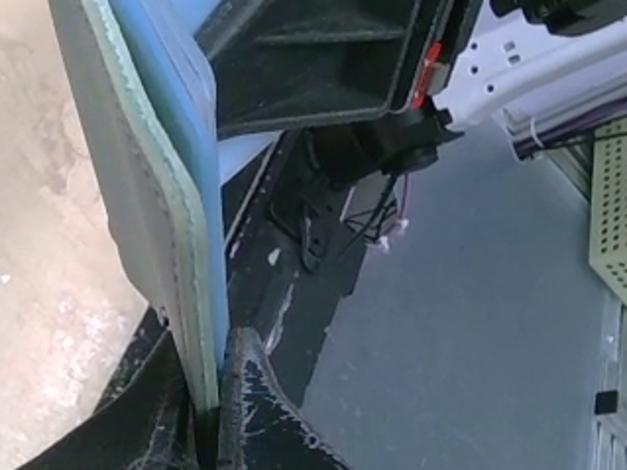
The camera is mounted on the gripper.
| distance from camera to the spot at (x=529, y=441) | 32.2 inches |
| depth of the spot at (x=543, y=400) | 33.8 inches |
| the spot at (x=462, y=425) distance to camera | 29.6 inches |
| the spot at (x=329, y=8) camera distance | 7.7 inches |
